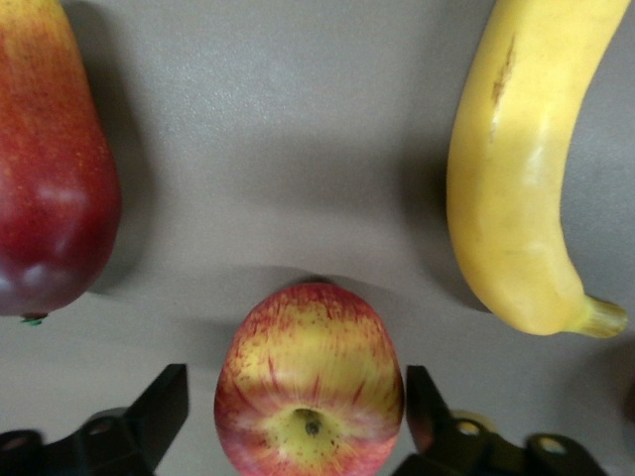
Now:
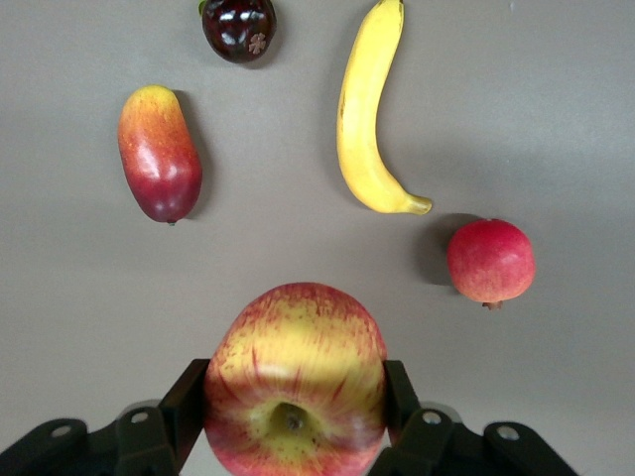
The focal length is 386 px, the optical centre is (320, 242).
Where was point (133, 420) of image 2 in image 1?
on the gripper
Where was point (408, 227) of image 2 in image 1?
[555, 351]
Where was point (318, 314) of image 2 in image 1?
moved
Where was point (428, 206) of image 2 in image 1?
[621, 323]
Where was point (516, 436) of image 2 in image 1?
on the gripper
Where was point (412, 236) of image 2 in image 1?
[559, 368]
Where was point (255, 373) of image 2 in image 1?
moved
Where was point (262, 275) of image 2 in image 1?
hidden
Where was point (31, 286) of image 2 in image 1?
out of view
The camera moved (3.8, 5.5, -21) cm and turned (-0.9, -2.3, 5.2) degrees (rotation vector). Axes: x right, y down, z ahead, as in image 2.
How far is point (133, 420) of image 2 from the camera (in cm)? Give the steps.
Match in image 1: it moves with the camera, so can't triangulate
Depth ≈ 10.9 cm
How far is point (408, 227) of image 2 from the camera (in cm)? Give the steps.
Match in image 1: (555, 351)
Lens distortion: small
Without the rotation = (555, 351) rotated by (0.9, 2.3, -5.2) degrees = (585, 324)
Disparity in x = 585 − 408 = 177 px
Pixels from centre = 585 − 320 = 265 px
Depth = (focal length × move right − pixels from centre × move ahead) / disparity = (386 × 3.8 − 265 × (-21)) / 177 = (1466.8 − (-5565)) / 177 = 7031.8 / 177 = 39.7 cm
